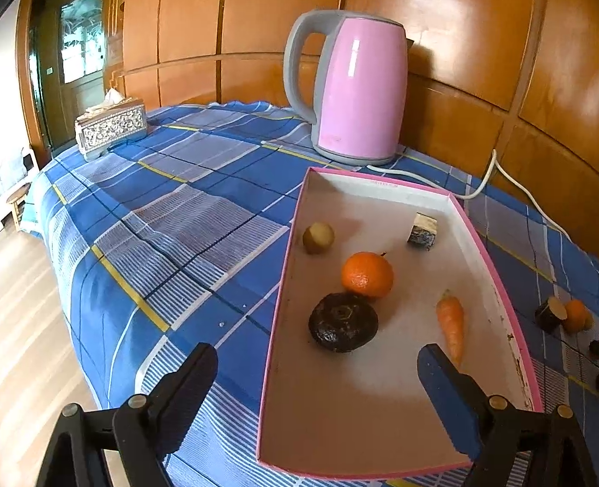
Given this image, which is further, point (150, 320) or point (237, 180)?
point (237, 180)

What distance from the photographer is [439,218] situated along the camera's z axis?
0.296 m

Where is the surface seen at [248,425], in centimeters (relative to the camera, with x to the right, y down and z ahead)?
(-3.2, 10.7, 13.2)

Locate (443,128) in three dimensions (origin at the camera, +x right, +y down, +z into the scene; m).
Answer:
(0.279, -0.236, 0.444)

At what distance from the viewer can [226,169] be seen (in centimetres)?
36.8

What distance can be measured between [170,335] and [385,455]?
164 mm

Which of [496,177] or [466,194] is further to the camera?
[496,177]

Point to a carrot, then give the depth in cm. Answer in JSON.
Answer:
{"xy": [451, 325], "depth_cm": 17.0}

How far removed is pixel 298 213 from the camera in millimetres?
243

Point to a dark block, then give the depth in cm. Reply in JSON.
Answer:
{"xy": [422, 231], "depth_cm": 23.5}

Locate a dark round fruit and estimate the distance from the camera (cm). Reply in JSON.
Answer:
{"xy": [343, 322], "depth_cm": 15.9}

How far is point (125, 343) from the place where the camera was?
0.168m

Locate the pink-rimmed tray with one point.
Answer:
[282,314]

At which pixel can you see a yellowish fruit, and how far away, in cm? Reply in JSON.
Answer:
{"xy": [318, 238], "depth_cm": 22.6}

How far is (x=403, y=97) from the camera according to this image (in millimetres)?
345

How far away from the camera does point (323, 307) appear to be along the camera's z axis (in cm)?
16.9

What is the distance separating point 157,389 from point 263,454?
0.073 metres

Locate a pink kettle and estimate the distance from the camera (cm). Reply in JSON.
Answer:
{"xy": [358, 87], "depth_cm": 32.1}

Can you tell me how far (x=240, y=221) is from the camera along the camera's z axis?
274 millimetres

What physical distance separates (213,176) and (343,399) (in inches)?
12.59

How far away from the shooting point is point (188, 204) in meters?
0.296

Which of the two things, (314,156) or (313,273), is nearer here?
(313,273)

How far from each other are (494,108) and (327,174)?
38.1 cm
